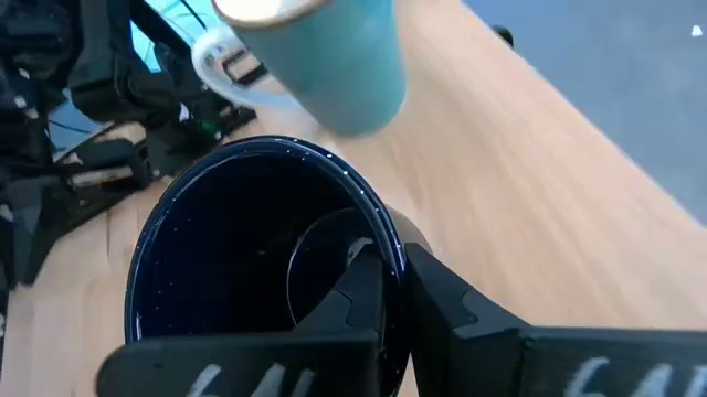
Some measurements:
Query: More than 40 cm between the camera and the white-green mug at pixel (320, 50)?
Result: no
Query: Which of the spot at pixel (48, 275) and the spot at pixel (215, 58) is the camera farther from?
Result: the spot at pixel (48, 275)
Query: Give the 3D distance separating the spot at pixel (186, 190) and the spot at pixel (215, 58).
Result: about 14.7 cm
